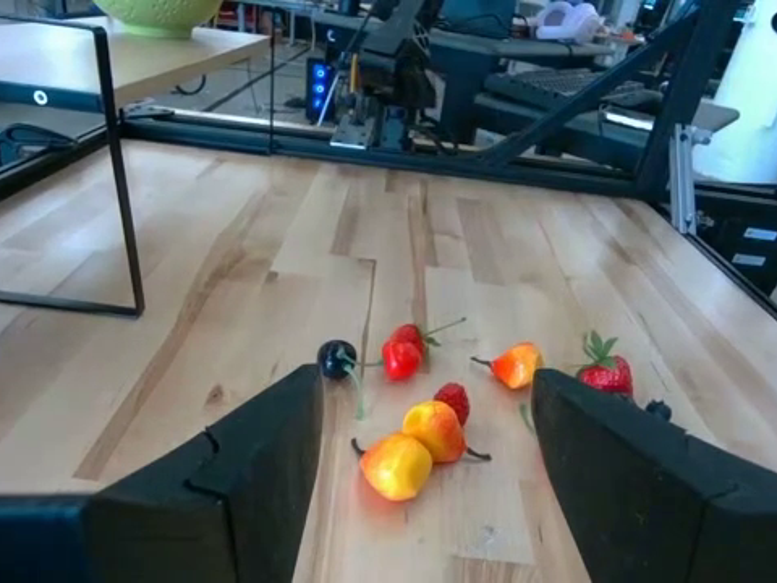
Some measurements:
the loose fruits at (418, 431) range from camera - 0.27 meters
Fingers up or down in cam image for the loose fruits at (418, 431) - Down
